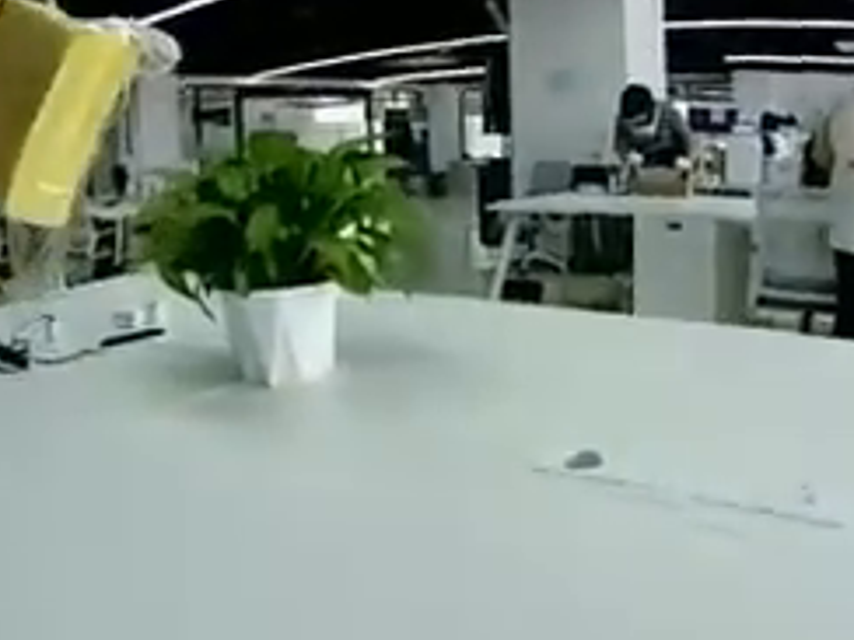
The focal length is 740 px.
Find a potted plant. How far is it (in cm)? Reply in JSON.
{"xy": [281, 229], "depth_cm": 80.3}
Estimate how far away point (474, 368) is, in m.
0.962
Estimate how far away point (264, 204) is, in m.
0.841
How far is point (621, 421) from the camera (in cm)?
76.5
